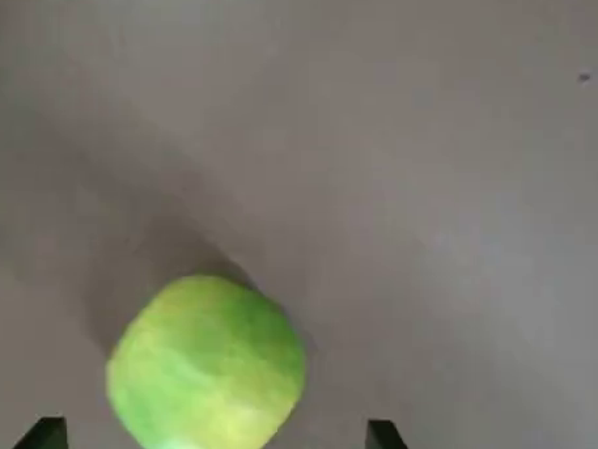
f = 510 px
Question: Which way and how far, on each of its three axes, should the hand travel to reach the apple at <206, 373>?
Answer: left: 0.7 cm; up: 0.5 cm; forward: 3.4 cm

